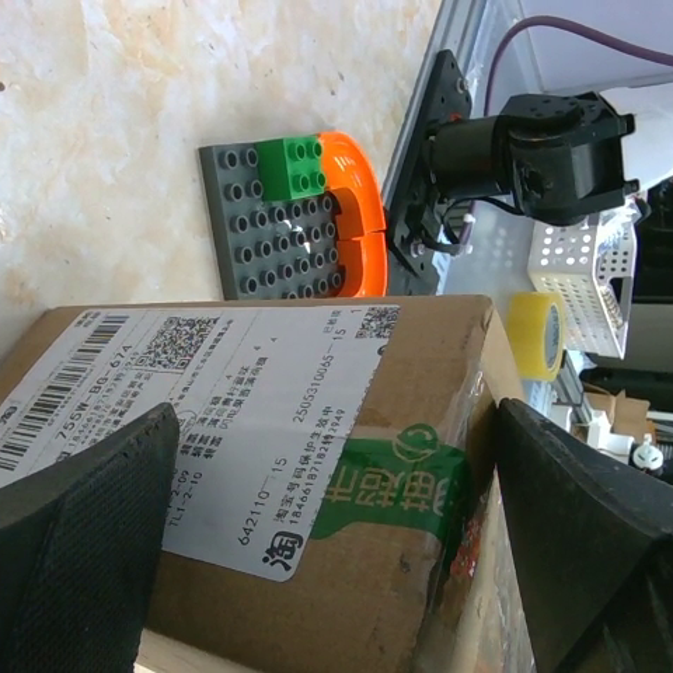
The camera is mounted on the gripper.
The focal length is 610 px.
Best lateral move for the gripper to clear the white label near (262,372): right.
In this shot, the vertical image direction of the white label near (262,372) with respect to the box near (337,595) is up.
